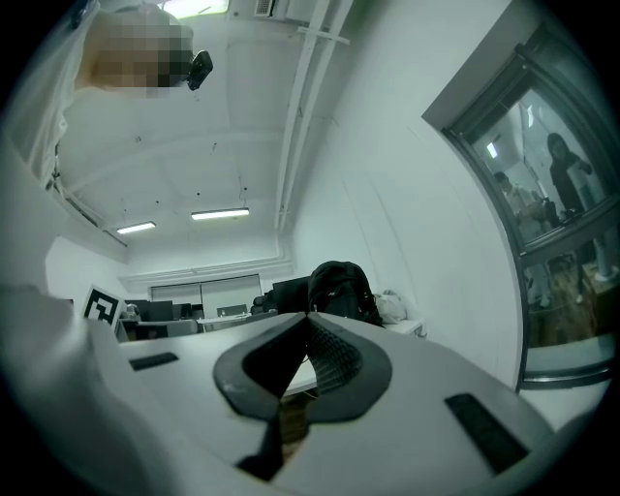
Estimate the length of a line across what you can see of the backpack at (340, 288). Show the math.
True size ≈ 33.3 cm
Edges: (308, 281), (372, 295)
Apparent size = √((372 − 308)² + (295 − 281)²) = 66 px
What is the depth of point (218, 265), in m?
3.320
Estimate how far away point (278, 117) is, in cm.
165.0
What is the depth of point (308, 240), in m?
2.656
